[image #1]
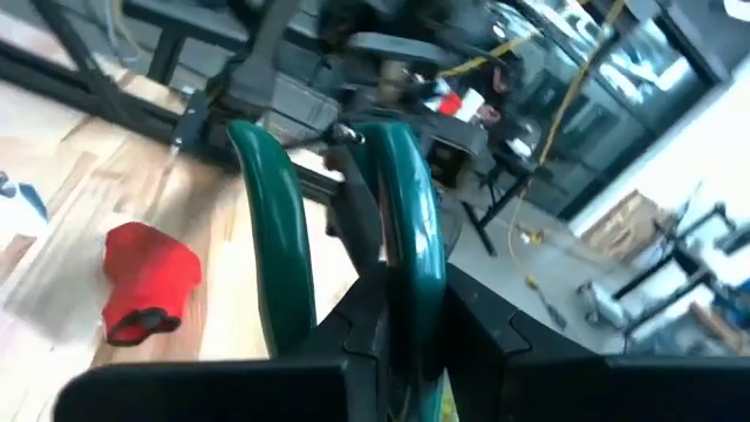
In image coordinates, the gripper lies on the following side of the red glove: right.
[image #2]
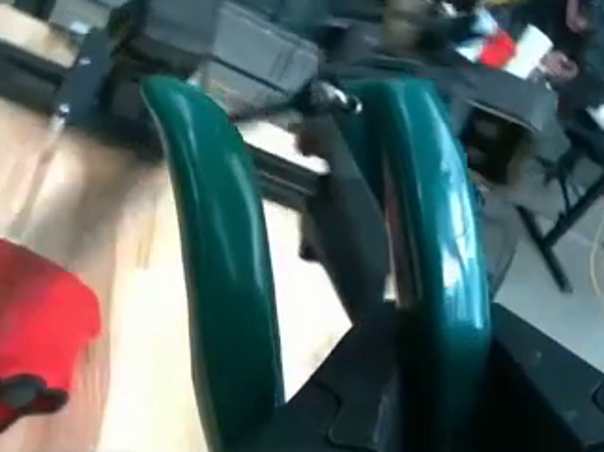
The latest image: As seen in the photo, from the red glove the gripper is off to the right.
